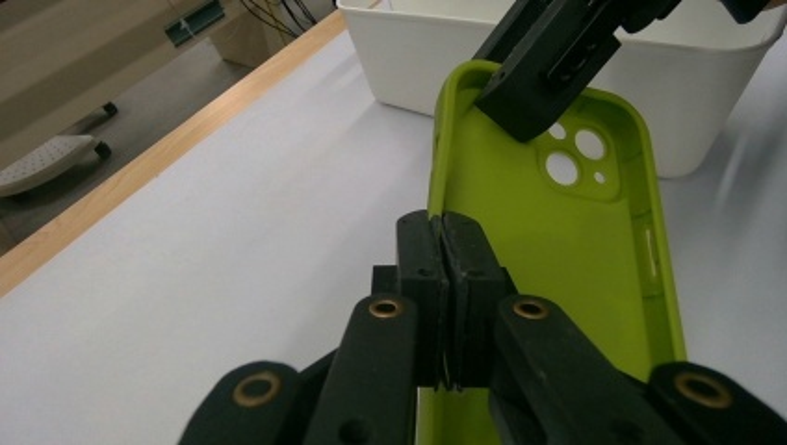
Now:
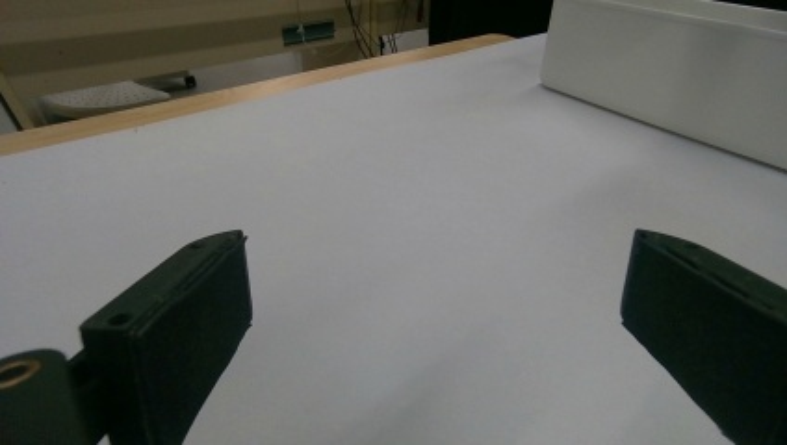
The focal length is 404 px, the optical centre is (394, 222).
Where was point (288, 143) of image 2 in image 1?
[90, 321]
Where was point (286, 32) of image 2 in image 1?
[171, 31]
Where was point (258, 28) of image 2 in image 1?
[139, 41]
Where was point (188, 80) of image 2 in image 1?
[110, 107]
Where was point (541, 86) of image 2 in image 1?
[377, 102]
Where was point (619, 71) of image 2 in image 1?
[437, 84]
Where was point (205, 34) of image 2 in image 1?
[85, 71]
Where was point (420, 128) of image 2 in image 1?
[233, 239]
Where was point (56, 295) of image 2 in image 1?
out of view
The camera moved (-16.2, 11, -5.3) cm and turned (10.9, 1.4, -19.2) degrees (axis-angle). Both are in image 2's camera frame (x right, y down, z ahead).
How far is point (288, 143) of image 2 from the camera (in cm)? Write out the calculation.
Match in image 1: (90, 321)
Lens distortion: small
Without the rotation = (90, 321) rotated by (-10.9, -1.4, 19.2) degrees = (31, 291)
Parallax in x = 31 - 288 = -257 px
Pixels from centre = 31 - 394 = -363 px
Depth = (focal length * move right - pixels from centre * move ahead) / parallax = (404 * (-16.2) - (-363) * (-5.3)) / (-257) = (-6544.8 - 1923.9) / (-257) = -8468.7 / (-257) = 33.0 cm
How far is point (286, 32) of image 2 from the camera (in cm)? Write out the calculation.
Match in image 1: (171, 31)
Lens distortion: small
Without the rotation = (171, 31) rotated by (-10.9, -1.4, 19.2) degrees = (235, 57)
Parallax in x = 235 - 286 = -51 px
Pixels from centre = 235 - 394 = -159 px
Depth = (focal length * move right - pixels from centre * move ahead) / parallax = (404 * (-16.2) - (-159) * (-5.3)) / (-51) = (-6544.8 - 842.7) / (-51) = -7387.5 / (-51) = 144.9 cm
